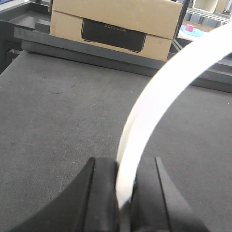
- Q: distance between the white arc-shaped PVC pipe strip located at (164, 92) and the spot at pixel (138, 11), in cm? Return JSON.
- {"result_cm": 84.4}
- Q: distance between the spot at pixel (37, 184) and the spot at pixel (57, 213), in cm? Return JSON.
- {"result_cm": 38.6}
- Q: distance between the spot at pixel (52, 205) and the spot at pixel (44, 87), in cm? Return JSON.
- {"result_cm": 67.1}
- Q: distance between the spot at pixel (81, 75) and the spot at pixel (6, 29), in cm? Return JSON.
- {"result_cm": 62.0}
- Of the spot at pixel (81, 75) and the white arc-shaped PVC pipe strip located at (164, 92), which sits deeper in the scene? Return JSON.
- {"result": "spot at pixel (81, 75)"}
- Say which is nearer to the lens: the spot at pixel (52, 205) or the spot at pixel (44, 87). Return JSON.
- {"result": "spot at pixel (52, 205)"}
- Guess how far the spot at pixel (6, 29) is from the lens. Give it in cm. Return JSON.
- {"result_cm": 117.7}
